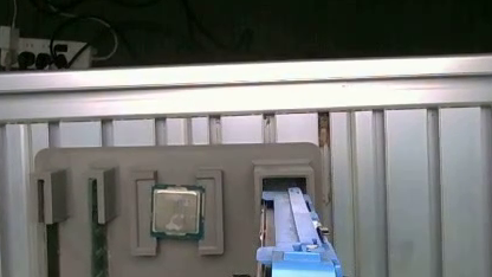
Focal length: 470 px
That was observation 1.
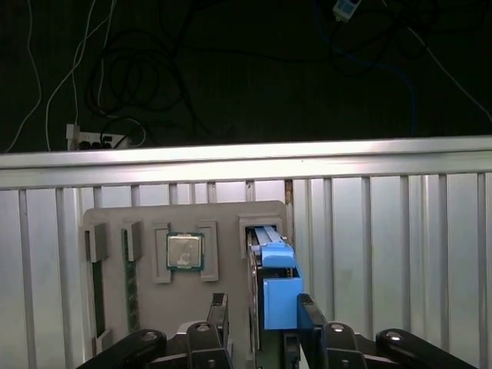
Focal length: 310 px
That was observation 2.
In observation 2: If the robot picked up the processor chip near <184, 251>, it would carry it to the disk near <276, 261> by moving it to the right in the frame.
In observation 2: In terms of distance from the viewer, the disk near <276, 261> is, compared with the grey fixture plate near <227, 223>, closer.
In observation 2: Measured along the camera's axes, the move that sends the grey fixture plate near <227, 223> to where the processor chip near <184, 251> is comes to 41 millimetres left, 27 millimetres down and 10 millimetres back.
